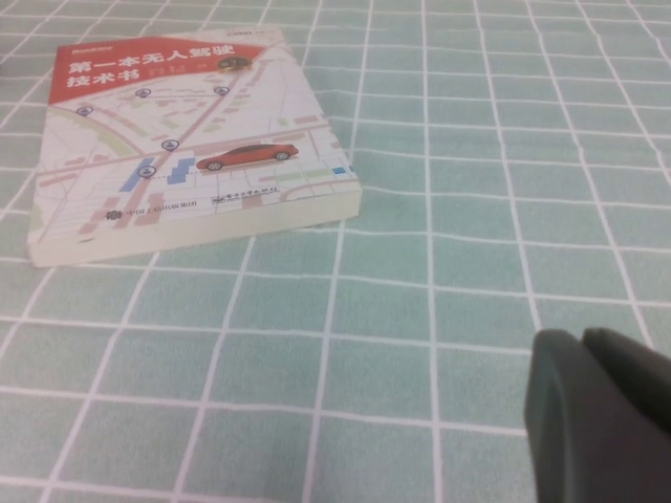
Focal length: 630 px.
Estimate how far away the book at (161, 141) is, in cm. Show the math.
Real size ≈ 17.3 cm
Edge pixels: (39, 159), (326, 118)
Size in the image = √((326 - 39)² + (159 - 118)²) = 290 px
Depth = focal length · real size / size in the image = 630 · 17.3 / 290 = 37.6 cm
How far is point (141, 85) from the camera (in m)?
0.44
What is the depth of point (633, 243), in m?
0.34
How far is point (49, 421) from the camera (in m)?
0.26
